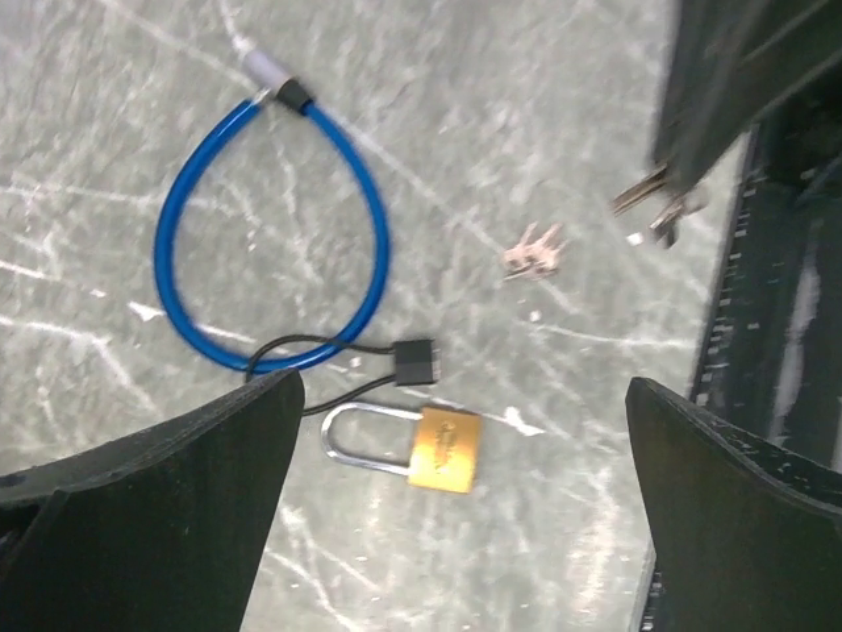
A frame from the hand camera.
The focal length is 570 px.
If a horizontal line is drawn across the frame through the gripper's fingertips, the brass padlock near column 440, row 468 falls below it.
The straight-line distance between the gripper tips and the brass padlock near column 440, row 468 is 279 millimeters.
